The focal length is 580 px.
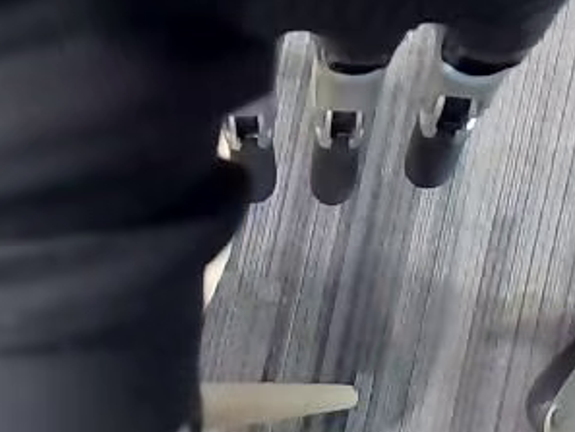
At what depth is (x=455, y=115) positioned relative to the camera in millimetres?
160

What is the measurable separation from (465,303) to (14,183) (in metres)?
0.56

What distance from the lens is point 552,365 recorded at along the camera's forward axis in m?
0.53

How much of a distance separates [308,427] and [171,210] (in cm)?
58.7

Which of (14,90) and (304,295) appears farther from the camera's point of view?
(304,295)

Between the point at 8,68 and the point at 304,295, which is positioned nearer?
the point at 8,68

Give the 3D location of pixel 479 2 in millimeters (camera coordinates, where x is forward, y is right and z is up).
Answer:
(86, 28, 31)

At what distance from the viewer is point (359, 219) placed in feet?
1.98

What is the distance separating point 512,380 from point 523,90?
0.897 feet

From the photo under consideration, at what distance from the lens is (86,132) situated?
4.7 centimetres

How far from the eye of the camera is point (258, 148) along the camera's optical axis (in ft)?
0.52

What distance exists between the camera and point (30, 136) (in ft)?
0.15

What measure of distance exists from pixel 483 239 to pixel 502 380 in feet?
0.44

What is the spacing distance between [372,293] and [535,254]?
15.7 cm

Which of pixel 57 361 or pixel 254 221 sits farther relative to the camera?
pixel 254 221

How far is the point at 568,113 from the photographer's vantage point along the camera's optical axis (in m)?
0.55

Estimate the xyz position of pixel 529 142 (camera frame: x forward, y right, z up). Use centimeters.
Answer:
(55.4, 22.7, 6.9)

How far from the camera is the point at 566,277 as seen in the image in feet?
1.75

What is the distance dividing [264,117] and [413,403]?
0.49m

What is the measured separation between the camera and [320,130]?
0.583ft

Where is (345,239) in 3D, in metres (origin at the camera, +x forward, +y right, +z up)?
(0.605, 0.060, -0.025)
